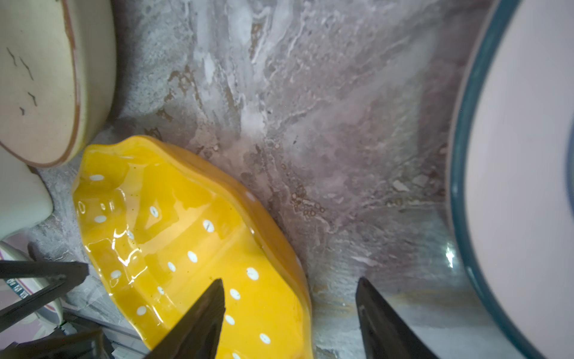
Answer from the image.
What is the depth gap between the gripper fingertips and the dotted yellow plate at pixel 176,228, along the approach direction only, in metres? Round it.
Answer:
0.05 metres ahead.
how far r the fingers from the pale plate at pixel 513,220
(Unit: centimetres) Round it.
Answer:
Distance is 9 centimetres.
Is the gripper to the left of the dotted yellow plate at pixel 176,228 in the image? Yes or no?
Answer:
No.
